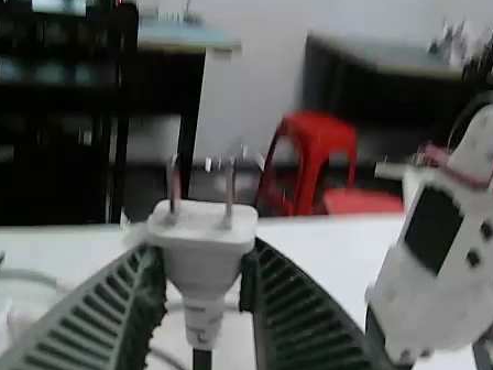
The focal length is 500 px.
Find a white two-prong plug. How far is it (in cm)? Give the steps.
Location: (204, 251)
Edges: (147, 227), (239, 264)
Apparent size = √((239 − 147)² + (264 − 227)²) = 99 px
Real size ≈ 2.4 cm
Depth = focal length × real size ÷ apparent size = 500 × 2.4 ÷ 99 = 12.1 cm
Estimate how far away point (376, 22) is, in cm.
200.1
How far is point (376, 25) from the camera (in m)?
2.007
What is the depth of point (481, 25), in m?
2.091
